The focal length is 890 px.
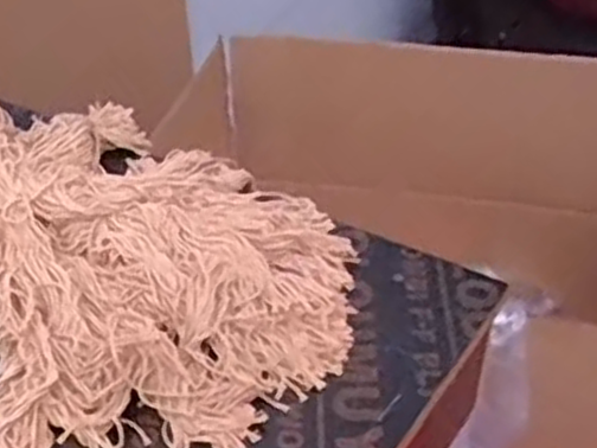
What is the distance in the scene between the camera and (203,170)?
0.661 meters

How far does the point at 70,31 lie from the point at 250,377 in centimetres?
121.0

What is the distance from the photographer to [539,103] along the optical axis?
1192mm

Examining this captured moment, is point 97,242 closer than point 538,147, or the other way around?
point 97,242

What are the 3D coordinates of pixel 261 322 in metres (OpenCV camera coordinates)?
(-0.023, 0.060, 0.535)

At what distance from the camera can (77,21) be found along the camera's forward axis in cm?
157.6

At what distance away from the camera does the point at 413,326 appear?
0.568 m

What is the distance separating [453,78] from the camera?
1208mm

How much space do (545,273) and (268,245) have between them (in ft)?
2.836

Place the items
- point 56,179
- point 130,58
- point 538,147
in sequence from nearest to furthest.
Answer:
point 56,179 < point 538,147 < point 130,58

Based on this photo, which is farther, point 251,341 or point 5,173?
point 5,173

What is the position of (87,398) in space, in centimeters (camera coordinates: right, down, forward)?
(-12.2, 10.0, 49.9)

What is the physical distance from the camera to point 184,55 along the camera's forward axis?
1558 mm

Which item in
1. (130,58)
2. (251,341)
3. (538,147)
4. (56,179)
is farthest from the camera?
(130,58)

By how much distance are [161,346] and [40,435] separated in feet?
0.274

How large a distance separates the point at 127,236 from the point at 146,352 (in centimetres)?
10.5

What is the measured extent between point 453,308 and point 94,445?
245 millimetres

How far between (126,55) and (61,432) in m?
1.204

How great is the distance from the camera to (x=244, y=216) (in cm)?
61.5

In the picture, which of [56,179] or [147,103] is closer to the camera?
[56,179]

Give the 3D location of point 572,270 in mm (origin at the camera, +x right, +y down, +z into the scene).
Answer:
(401, 70, 1326)

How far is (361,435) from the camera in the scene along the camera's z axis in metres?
0.495

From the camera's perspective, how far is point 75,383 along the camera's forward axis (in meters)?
0.506
